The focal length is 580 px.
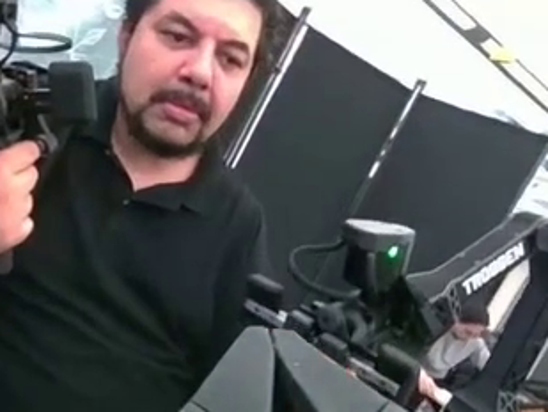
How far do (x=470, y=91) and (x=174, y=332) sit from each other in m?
2.29

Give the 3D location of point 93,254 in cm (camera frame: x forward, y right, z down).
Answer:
(66.9, -21.7, 5.8)

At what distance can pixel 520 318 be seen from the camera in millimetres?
722

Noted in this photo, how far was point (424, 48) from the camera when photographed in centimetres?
253.4

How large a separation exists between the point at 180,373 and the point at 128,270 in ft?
0.53

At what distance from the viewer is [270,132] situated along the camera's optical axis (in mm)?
1881

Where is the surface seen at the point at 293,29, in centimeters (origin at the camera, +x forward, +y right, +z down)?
(187.2, 5.4, -54.8)

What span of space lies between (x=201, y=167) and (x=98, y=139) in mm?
132

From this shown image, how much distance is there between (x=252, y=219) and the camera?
2.560ft

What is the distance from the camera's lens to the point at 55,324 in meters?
0.66

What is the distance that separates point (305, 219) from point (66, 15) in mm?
969

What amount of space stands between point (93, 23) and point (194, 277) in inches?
43.57

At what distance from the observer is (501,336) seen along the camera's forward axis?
72.9 centimetres

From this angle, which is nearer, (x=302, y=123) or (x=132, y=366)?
(x=132, y=366)

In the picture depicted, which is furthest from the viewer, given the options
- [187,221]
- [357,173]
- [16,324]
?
[357,173]

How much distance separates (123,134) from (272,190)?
4.086 ft

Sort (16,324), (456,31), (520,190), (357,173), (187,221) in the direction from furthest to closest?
(456,31)
(357,173)
(520,190)
(187,221)
(16,324)

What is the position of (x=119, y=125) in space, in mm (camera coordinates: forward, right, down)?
(679, -184, -95)

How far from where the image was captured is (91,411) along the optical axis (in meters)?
0.67

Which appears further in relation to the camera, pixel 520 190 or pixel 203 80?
pixel 520 190

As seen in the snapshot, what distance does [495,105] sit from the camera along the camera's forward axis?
2.77 meters

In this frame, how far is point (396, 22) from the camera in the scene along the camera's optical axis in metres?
2.45
